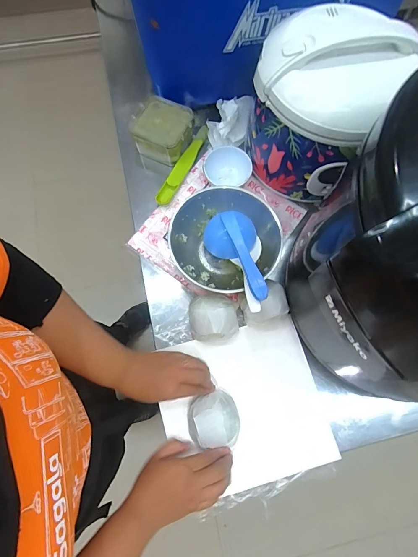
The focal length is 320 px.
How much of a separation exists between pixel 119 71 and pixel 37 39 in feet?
4.811

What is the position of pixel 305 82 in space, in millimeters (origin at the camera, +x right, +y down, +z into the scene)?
(147, -299, 486)

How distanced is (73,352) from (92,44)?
205.2 centimetres

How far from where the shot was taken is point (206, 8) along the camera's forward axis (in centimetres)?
52.0

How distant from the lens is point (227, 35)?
564mm

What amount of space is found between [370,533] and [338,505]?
131 millimetres

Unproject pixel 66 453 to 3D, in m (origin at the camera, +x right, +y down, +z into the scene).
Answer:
(-0.133, 0.163, 0.297)

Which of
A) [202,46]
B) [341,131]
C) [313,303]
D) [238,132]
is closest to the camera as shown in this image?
[341,131]

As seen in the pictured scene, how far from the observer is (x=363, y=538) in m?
1.194

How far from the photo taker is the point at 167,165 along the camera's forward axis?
2.198 feet

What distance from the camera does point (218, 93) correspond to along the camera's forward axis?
679 millimetres

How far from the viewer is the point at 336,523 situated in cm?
122.1

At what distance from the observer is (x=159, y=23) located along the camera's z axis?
550mm

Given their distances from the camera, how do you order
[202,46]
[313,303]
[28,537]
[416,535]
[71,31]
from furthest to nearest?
1. [71,31]
2. [416,535]
3. [202,46]
4. [313,303]
5. [28,537]

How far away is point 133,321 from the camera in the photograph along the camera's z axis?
4.438ft

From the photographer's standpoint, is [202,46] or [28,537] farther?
[202,46]

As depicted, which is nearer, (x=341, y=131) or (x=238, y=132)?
(x=341, y=131)

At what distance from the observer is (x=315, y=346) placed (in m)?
0.564

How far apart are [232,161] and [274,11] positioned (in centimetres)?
24.8

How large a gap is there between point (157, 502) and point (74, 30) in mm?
2245

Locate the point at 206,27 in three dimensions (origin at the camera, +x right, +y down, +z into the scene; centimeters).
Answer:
(-0.4, -43.3, 55.1)

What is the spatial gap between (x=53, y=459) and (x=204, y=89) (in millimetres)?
686

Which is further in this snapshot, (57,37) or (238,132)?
(57,37)
